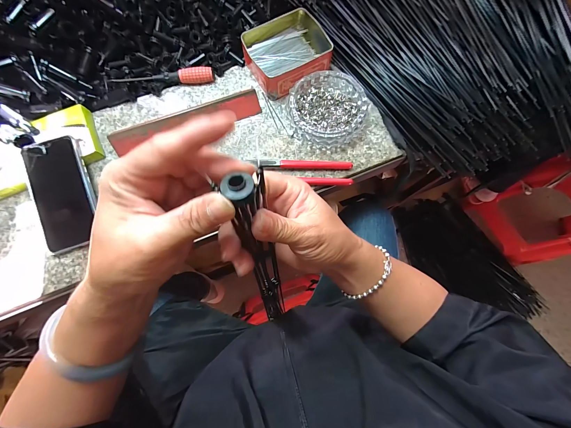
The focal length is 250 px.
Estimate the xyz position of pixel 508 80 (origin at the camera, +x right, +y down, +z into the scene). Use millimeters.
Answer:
(327, -195, 365)

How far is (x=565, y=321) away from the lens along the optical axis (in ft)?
3.538

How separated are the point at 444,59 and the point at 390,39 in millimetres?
90

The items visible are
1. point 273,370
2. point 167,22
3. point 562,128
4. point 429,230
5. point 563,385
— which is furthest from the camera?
point 429,230

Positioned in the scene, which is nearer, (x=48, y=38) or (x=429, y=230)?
(x=48, y=38)

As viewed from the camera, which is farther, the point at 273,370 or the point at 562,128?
the point at 562,128

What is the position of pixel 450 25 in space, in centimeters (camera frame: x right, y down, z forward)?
(25.5, -29.2, 38.6)

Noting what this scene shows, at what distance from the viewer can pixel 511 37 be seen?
0.371 metres

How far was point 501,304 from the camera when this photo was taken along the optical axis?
3.421 ft

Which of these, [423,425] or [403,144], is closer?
[423,425]

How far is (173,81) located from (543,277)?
5.324 ft

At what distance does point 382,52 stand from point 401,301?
0.385 meters

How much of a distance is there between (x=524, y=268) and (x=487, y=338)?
4.388ft

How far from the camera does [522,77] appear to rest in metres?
0.364

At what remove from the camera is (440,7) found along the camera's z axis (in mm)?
392

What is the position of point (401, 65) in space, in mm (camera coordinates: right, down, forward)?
(185, -237, 398)

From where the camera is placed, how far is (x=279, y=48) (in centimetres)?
41.3

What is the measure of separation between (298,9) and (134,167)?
16.42 inches

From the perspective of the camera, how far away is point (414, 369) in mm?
248

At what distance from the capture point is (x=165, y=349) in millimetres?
444

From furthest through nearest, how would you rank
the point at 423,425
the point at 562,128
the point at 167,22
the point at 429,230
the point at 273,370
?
1. the point at 429,230
2. the point at 167,22
3. the point at 562,128
4. the point at 273,370
5. the point at 423,425

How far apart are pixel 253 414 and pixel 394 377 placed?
12.5 centimetres

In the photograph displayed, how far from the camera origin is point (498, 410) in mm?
180
